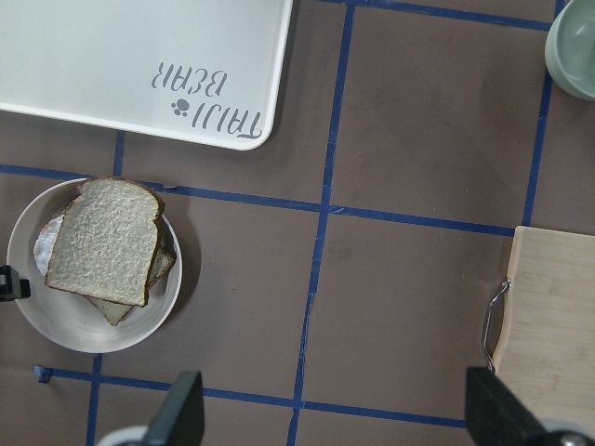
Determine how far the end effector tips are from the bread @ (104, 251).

About 38.0 cm

